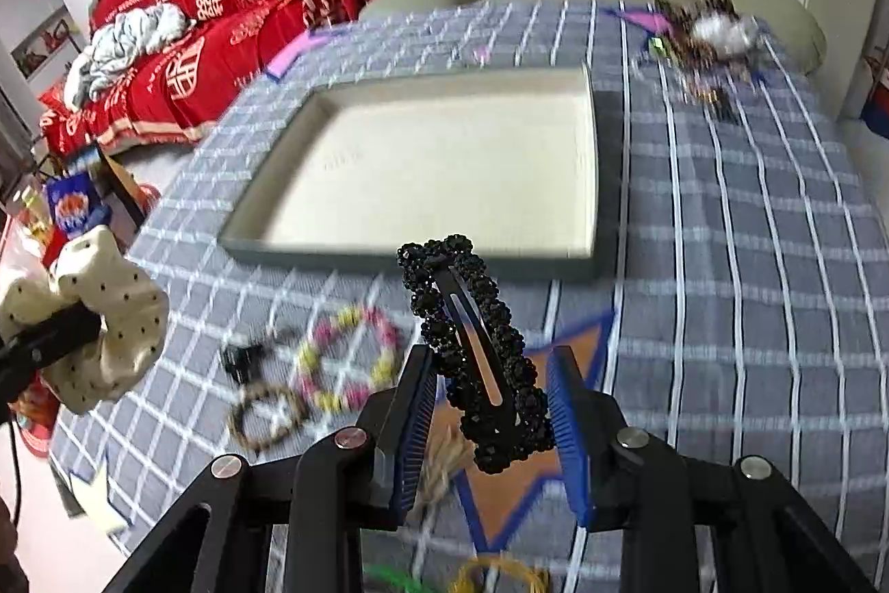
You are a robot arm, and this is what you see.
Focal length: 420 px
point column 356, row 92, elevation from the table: 2.2cm
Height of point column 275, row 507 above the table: 15.8cm
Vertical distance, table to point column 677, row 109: 0.0cm
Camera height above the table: 22.9cm
